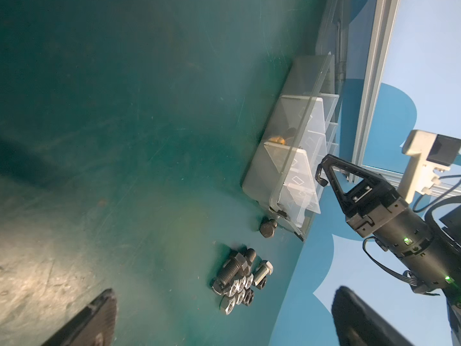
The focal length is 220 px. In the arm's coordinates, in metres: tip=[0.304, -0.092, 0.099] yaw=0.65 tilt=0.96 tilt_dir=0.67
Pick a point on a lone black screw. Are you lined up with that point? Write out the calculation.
Lone black screw: at (267, 227)
Going straight down, the gripper lands at: (120, 212)
Error right in the image ≈ 0.211 m
Error up in the image ≈ -0.158 m
Image right, in the arm's axes = (cos(yaw), sin(yaw)) = (cos(0.65), sin(0.65)) = (0.796, 0.605)
Image up, in the arm's axes = (-sin(yaw), cos(yaw)) = (-0.605, 0.796)
Move = error right * image right + error up * image up = 0.211 * (0.796, 0.605) + (-0.158) * (-0.605, 0.796) = (0.264, 0.002) m
Goal = tip + move = (0.304, -0.092) + (0.264, 0.002) = (0.568, -0.090) m
Length of the move = sqrt(0.264^2 + 0.002^2) = 0.264 m
Lined up (within 0.02 m)? 0.264 >= 0.02, so no
